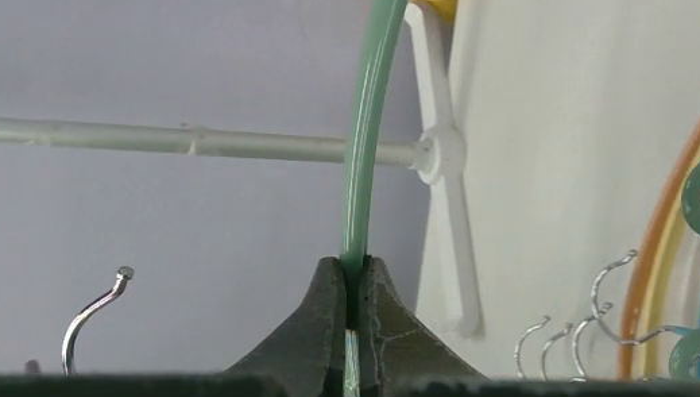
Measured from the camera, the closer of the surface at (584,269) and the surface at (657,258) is the surface at (657,258).
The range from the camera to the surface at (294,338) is nine centimetres.
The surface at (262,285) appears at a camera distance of sixty-nine centimetres.
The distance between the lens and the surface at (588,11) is forty-one centimetres.
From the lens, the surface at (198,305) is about sixty-seven centimetres away.
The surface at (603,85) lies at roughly forty centimetres from the camera.
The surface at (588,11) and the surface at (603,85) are six centimetres apart.
